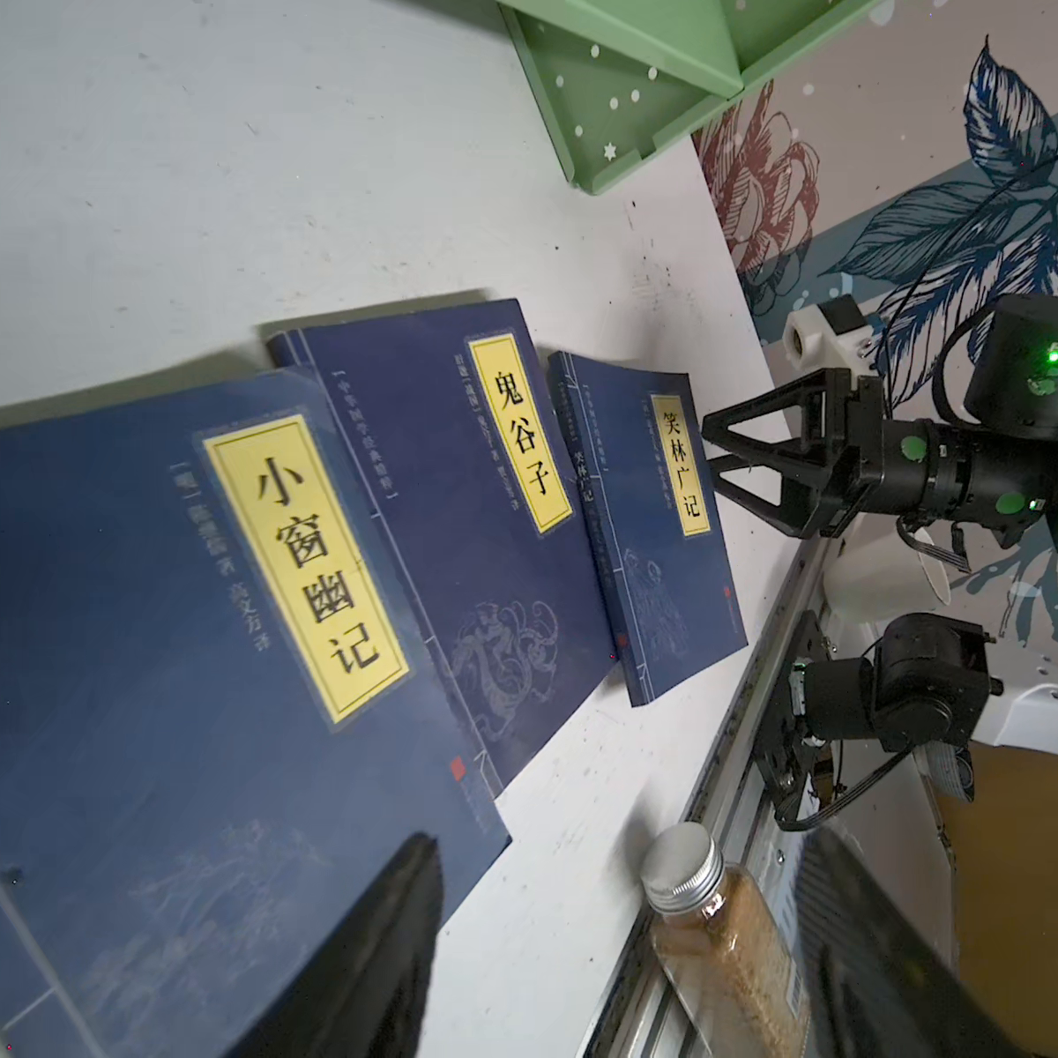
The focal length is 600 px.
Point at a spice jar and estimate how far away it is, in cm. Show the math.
Position in the image: (730, 967)
Edges: (667, 976), (774, 923)
Apparent size = √((774 - 667)² + (976 - 923)²) = 119 px
Actual size ≈ 6.0 cm
Distance from the camera = focal length × actual size / apparent size = 600 × 6.0 / 119 = 30.3 cm
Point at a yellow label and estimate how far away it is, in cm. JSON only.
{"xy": [265, 460], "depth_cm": 18.9}
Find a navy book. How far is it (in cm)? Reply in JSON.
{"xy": [113, 685], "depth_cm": 15.1}
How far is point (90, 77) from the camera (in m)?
0.183
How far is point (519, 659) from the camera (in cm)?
25.9
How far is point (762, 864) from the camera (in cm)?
41.9
